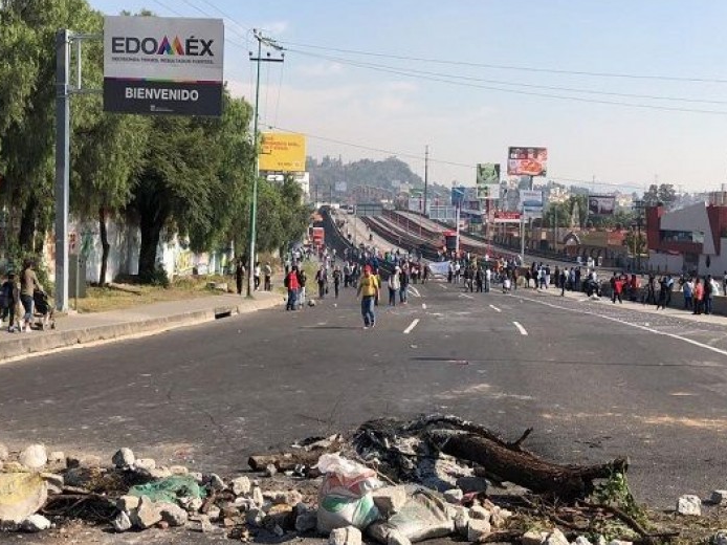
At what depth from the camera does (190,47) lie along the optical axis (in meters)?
22.5

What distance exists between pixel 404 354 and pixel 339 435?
823 centimetres

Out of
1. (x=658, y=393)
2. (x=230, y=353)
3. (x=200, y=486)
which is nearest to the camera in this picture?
(x=200, y=486)

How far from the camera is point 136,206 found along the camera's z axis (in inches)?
1571

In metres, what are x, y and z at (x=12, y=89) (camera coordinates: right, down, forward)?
(-8.27, -4.30, 20.91)

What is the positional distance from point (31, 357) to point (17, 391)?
4.45 meters

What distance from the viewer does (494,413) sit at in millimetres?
10942

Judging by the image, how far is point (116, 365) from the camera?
49.7 ft

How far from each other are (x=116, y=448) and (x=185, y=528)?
2.75 metres

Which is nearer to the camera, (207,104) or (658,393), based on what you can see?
(658,393)

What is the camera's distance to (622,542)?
575cm

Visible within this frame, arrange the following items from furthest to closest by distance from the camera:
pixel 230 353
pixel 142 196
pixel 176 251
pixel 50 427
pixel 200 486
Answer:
1. pixel 176 251
2. pixel 142 196
3. pixel 230 353
4. pixel 50 427
5. pixel 200 486

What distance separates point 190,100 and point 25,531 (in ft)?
57.8

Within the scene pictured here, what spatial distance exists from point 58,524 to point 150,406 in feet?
15.7

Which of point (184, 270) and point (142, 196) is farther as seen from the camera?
point (184, 270)

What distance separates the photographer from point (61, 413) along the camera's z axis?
412 inches

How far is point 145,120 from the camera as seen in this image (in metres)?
33.5

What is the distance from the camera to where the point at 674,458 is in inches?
337

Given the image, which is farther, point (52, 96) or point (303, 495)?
point (52, 96)

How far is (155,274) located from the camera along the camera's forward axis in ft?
137

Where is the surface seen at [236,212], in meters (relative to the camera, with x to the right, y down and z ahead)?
(-6.23, -2.95, 43.32)

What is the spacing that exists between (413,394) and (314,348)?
6383 millimetres

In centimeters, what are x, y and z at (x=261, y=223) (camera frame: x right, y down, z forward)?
(-769, -367, 6663)
